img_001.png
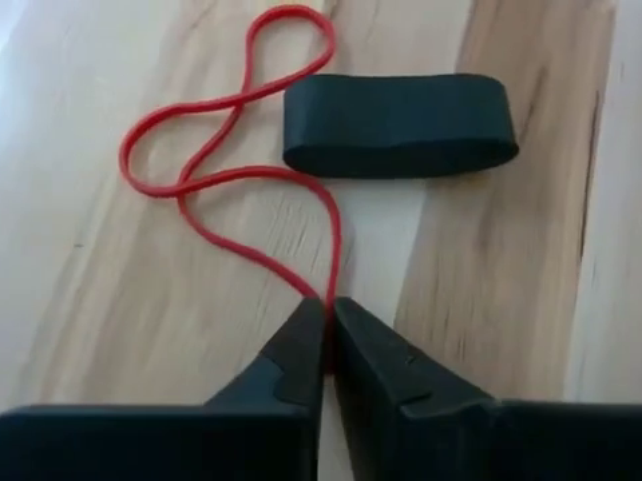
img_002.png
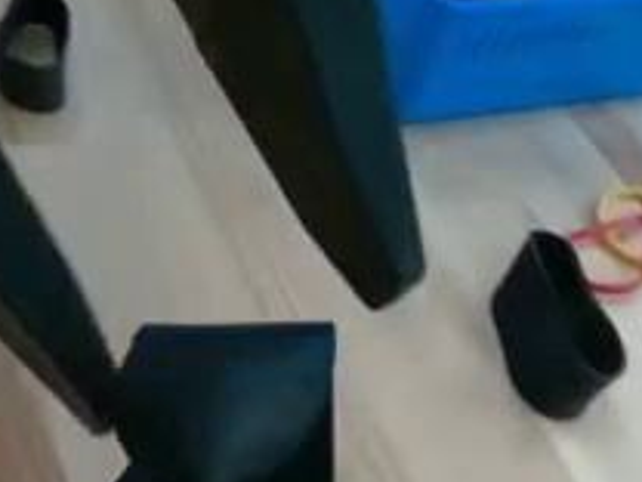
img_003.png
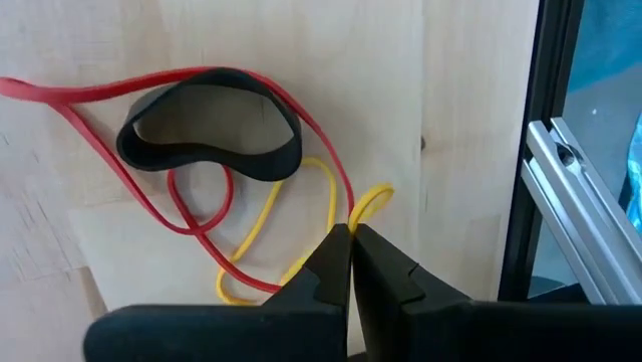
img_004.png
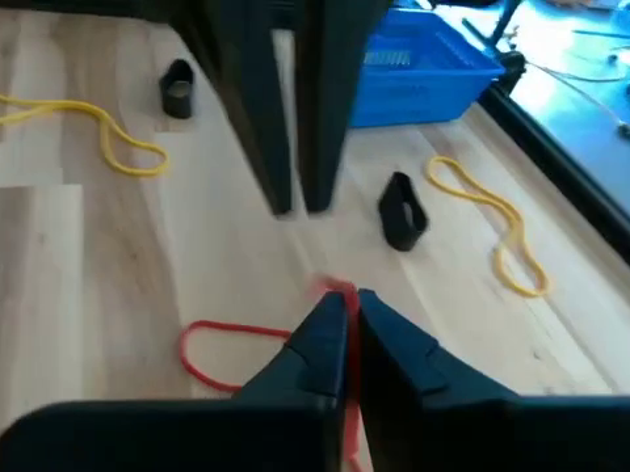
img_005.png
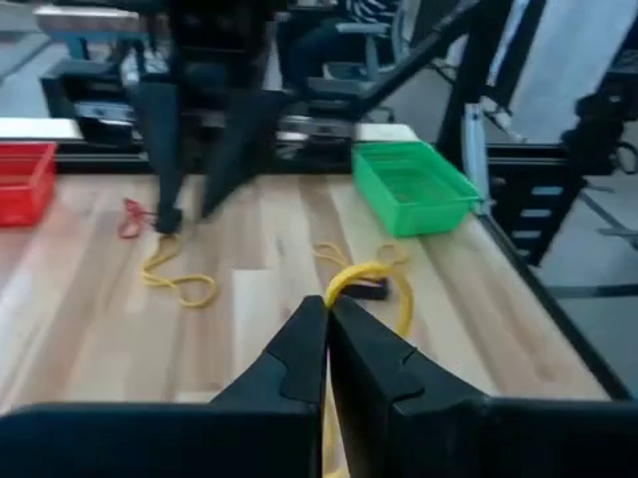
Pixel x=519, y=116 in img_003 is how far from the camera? Maybe 14.4 centimetres.
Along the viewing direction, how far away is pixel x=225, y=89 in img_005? 25.1 centimetres.
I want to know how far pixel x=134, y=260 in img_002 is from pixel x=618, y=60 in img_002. Around 20.3 centimetres, point to point.
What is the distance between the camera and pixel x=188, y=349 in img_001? 10.7 centimetres or so.
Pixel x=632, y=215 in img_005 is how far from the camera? Approximately 228.1 centimetres.
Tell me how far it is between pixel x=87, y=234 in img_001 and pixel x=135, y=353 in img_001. Around 3.5 centimetres.
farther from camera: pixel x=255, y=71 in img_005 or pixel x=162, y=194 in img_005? I'd go with pixel x=255, y=71 in img_005.
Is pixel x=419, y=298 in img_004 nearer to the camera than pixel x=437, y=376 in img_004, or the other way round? Closer: pixel x=437, y=376 in img_004
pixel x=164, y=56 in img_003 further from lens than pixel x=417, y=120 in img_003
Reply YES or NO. NO
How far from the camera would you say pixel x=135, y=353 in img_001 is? Close to 10.6 centimetres.
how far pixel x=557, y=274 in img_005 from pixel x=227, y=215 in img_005 approx 172.6 centimetres
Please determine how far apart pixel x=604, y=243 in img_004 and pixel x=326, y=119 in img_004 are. The distance is about 31.6 centimetres.
